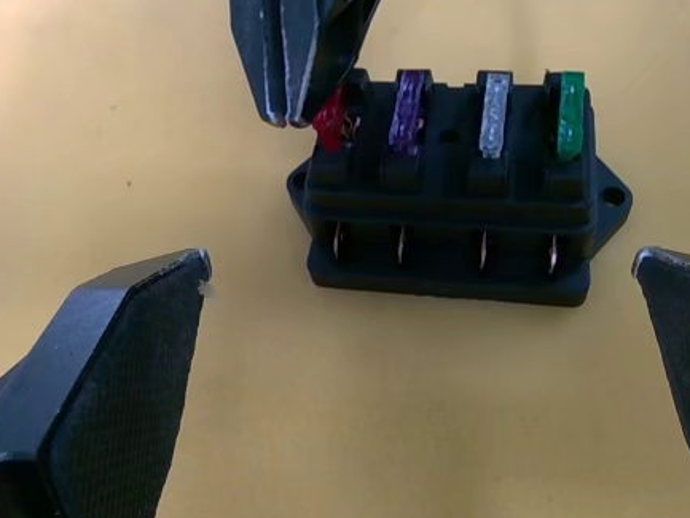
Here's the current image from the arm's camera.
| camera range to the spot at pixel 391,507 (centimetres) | 12.5 |
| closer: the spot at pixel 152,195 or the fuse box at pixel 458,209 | fuse box at pixel 458,209 |
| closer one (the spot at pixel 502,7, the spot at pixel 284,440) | spot at pixel 284,440 |
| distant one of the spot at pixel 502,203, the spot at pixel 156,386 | spot at pixel 502,203 |
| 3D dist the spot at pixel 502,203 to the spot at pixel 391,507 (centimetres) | 6.4 |
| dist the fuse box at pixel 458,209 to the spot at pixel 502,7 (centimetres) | 9.2 |
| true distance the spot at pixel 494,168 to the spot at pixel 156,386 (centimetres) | 7.7 |
